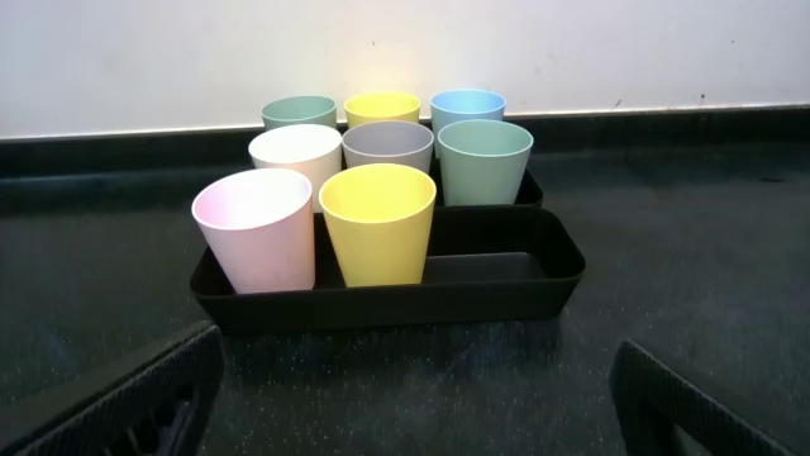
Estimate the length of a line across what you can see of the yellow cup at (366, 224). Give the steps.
True size: about 6.6 cm
Opposite edges: (327, 224), (429, 224)
Apparent size = 429 - 327 = 102 px
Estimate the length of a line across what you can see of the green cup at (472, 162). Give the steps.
True size: about 6.9 cm
Opposite edges: (441, 162), (525, 162)
Apparent size = 525 - 441 = 84 px
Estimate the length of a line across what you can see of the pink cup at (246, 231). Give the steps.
True size: about 6.8 cm
Opposite edges: (204, 234), (313, 227)
Apparent size = sqrt((313 - 204)^2 + (234 - 227)^2) = 109 px
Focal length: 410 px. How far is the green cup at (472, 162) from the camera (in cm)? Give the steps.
Depth = focal length * true size / apparent size = 410 * 6.9 / 84 = 33.7 cm
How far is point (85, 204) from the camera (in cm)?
45.8
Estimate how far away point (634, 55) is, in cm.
46.3
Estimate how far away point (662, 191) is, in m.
0.430
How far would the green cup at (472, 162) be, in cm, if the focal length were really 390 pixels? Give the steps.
Depth = focal length * true size / apparent size = 390 * 6.9 / 84 = 32.0 cm
